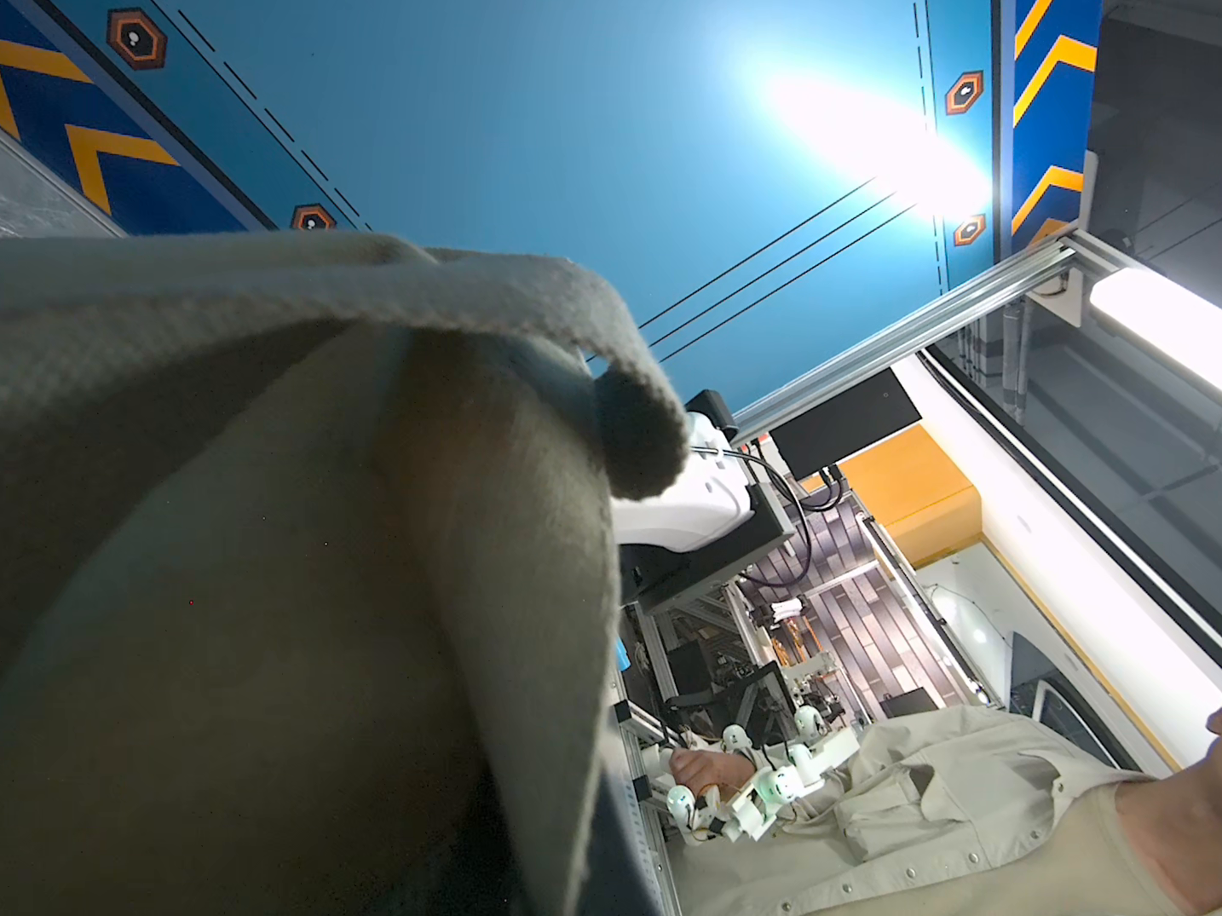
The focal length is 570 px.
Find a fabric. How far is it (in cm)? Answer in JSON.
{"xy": [958, 786], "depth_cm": 80.1}
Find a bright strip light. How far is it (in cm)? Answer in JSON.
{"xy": [1190, 329], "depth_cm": 64.9}
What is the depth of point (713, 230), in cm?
70.1
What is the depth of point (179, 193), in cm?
58.5
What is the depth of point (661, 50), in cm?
56.2
